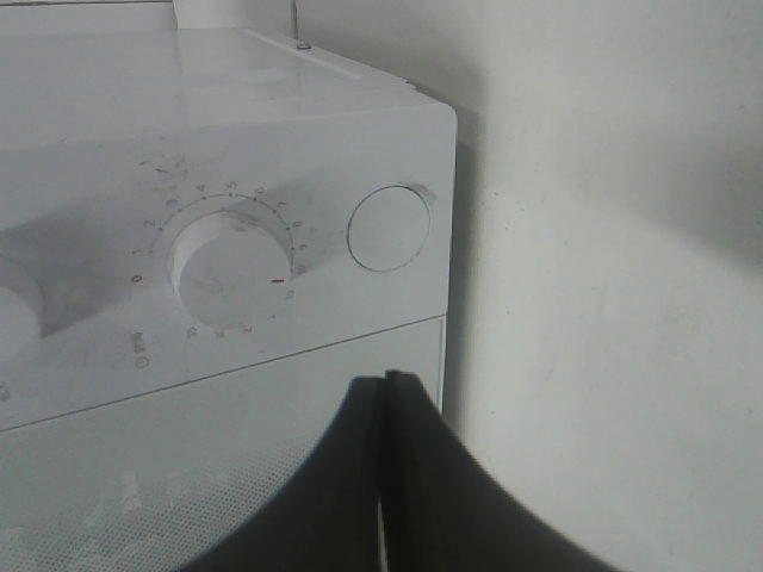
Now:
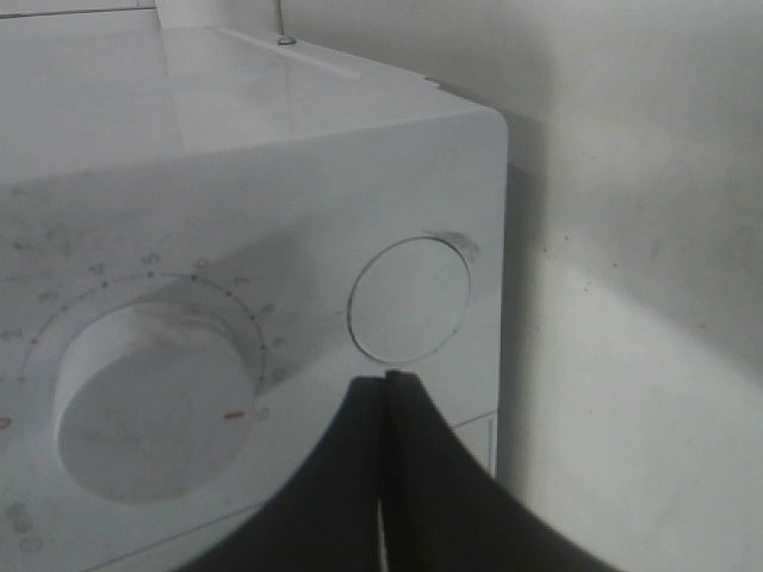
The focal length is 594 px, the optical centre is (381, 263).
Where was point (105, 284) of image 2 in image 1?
[204, 198]
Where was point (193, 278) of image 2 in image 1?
[254, 199]
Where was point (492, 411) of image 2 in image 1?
[443, 314]
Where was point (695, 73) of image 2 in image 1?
[561, 89]
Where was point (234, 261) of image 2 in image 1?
[279, 190]
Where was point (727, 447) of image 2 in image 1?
[575, 319]
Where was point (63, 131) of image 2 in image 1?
[174, 104]
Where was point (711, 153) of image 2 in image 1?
[568, 137]
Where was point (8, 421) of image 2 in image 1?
[140, 277]
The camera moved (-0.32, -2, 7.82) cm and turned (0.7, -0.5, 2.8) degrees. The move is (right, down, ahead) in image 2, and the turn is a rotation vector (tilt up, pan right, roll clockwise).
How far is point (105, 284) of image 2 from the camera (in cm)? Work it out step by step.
In image 1: (204, 198)
Lens distortion: small
With the camera's turn undone = (204, 198) rotated by (-0.7, 0.5, -2.8) degrees = (207, 214)
Parallax in x = 207 - 105 = 102 px
Pixels from centre = 207 - 381 = -174 px
Depth = (focal length · move right - pixels from centre · move ahead) / parallax = (594 · (-0.32) - (-174) · 7.82) / 102 = (-190.08 - (-1360.68)) / 102 = 1170.6 / 102 = 11.5 cm
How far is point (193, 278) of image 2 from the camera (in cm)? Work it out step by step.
In image 1: (254, 199)
Lens distortion: small
With the camera's turn undone = (254, 199) rotated by (-0.7, 0.5, -2.8) degrees = (257, 213)
Parallax in y = 213 - 278 = -65 px
Pixels from centre = 213 - 263 = -50 px
Depth = (focal length · move down - pixels from centre · move ahead) / parallax = (594 · (-2) - (-50) · 7.82) / (-65) = (-1188 - (-391)) / (-65) = -797 / (-65) = 12.3 cm
